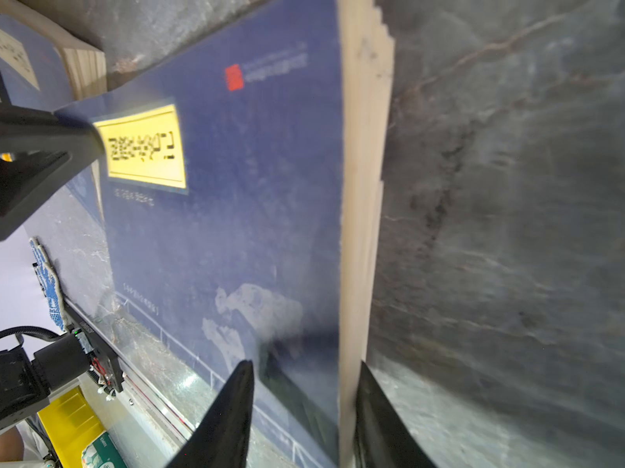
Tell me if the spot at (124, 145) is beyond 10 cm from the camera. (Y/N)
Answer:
Y
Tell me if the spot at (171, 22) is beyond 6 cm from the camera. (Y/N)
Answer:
Y
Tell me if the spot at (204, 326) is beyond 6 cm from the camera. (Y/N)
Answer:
Y
